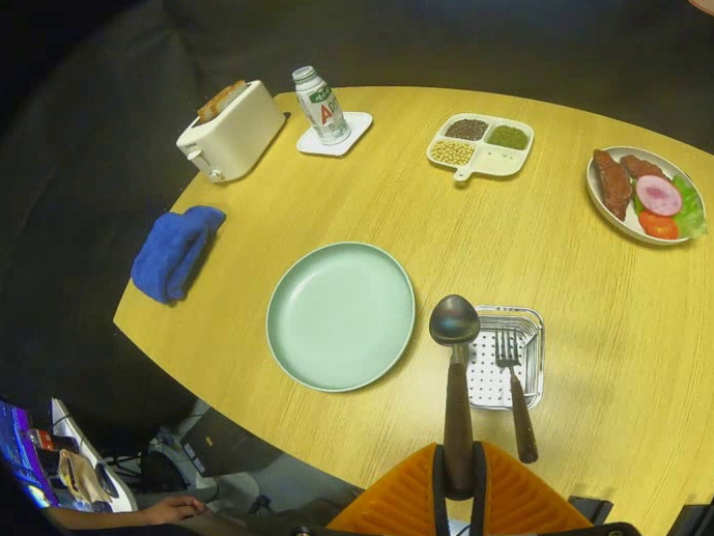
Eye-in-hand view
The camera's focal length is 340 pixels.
1. Taking depth into account, what's the distance between the blue cloth @ (175,252) and the green plate @ (342,315)? Use centimetres.
34.6
2. Give me the range from the camera to the blue cloth @ (175,252). Use centimetres.
54.7
3. Along the optical axis, what's the offset from the surface at (561,467) to the table @ (610,343)? Use centimetres.
4.6
4. Depth-wise, which is further back, the green plate @ (342,315) or the surface at (213,495)?
surface at (213,495)
